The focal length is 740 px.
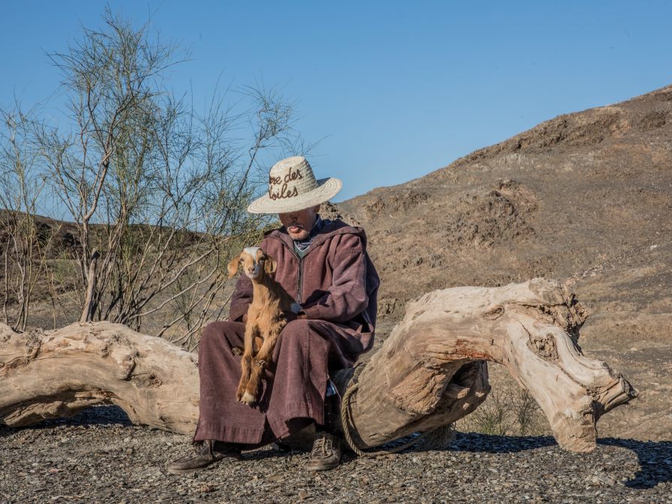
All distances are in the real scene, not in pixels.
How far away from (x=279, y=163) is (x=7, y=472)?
2.75 m

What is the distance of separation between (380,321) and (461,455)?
8.30 meters

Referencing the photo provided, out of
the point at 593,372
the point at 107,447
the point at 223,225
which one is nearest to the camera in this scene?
the point at 593,372

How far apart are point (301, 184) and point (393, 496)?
199 centimetres

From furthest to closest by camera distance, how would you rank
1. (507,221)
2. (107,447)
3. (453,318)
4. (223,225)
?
1. (507,221)
2. (223,225)
3. (107,447)
4. (453,318)

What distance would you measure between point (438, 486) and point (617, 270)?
9.58 meters

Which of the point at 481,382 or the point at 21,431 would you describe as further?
the point at 21,431

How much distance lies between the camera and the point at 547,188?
15.2m

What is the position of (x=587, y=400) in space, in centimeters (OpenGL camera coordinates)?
(105, -62, -307)

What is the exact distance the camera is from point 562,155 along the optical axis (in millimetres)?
16399

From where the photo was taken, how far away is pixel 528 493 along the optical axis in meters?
3.90

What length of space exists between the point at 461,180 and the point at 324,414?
12.4 m

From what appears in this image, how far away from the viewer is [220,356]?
4.52 metres

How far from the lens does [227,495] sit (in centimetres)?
413

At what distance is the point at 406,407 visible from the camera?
4227 millimetres

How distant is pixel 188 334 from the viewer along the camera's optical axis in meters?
8.35

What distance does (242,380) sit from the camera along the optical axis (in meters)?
4.34

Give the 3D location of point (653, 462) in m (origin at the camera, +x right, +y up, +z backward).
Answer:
(1.97, -1.30, -4.57)

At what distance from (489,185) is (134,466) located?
1156 centimetres

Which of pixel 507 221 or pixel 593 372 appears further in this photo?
pixel 507 221

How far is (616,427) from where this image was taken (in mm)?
7454

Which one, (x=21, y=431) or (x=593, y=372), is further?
(x=21, y=431)

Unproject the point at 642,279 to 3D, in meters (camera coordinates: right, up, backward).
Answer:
(4.95, -0.44, -11.92)
